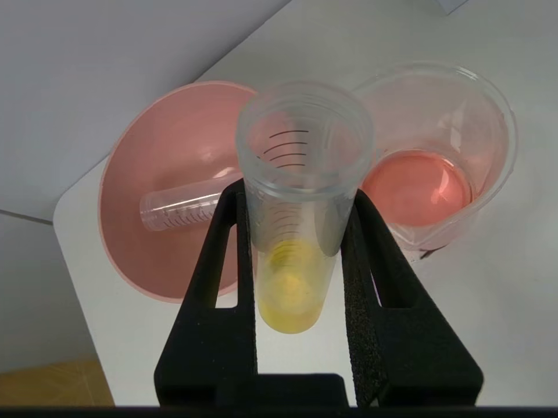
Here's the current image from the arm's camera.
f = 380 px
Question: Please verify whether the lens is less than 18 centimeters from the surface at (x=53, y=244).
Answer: no

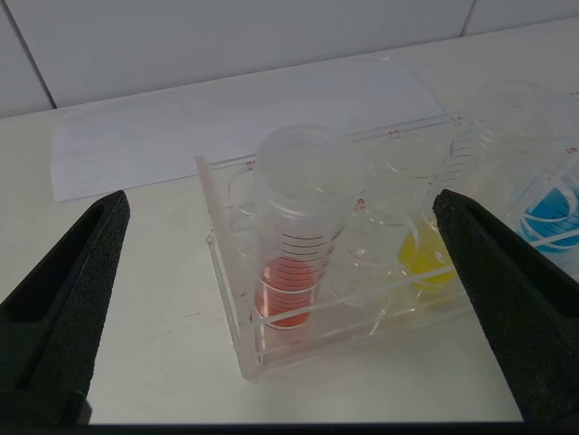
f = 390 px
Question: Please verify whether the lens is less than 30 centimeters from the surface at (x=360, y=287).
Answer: yes

